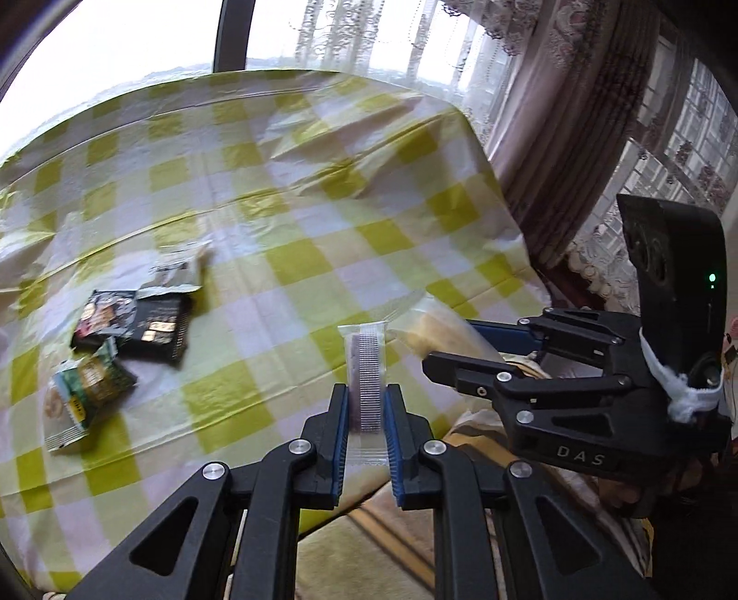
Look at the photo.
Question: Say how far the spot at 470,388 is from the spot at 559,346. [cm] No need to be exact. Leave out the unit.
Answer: 7

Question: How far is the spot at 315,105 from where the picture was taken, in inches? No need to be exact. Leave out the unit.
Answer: 15

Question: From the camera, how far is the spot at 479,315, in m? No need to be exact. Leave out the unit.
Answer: 0.28

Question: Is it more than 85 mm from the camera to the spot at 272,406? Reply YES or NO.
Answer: YES.

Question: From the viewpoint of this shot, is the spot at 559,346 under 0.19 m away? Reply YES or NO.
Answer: YES.

